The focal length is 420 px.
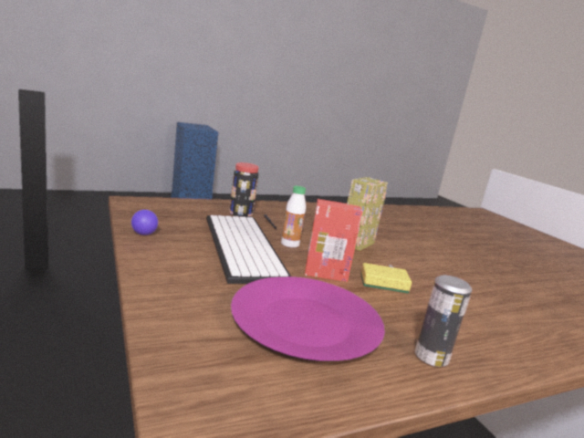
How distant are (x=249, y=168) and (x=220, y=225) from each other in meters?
0.188

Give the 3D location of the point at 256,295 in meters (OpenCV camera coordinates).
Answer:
(-0.062, 0.135, 0.748)

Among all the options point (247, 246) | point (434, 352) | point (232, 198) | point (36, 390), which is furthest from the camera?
point (36, 390)

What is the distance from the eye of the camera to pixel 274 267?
2.813ft

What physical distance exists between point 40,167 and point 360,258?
2.001 m

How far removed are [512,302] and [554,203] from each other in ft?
2.658

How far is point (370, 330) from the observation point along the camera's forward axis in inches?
27.20

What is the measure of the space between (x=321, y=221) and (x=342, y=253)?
3.21 inches

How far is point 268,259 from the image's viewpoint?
2.928ft

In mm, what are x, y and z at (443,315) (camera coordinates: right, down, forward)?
(222, 141, 619)

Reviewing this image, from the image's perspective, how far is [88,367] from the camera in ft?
5.755

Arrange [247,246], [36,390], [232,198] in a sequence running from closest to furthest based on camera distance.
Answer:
1. [247,246]
2. [232,198]
3. [36,390]

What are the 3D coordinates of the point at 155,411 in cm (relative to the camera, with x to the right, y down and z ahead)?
(-15.5, 21.9, 47.9)

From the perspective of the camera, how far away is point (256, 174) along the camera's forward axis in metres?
1.153

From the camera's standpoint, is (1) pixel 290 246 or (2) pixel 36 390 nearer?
(1) pixel 290 246

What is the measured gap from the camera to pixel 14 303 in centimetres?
209.4

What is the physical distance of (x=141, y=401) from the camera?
1.613ft

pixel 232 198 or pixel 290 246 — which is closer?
pixel 290 246

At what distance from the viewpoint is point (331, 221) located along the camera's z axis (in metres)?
0.850

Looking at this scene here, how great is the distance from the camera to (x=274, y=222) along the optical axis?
1.187m

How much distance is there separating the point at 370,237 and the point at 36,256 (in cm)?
212.5

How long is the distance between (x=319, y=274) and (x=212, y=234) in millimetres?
284
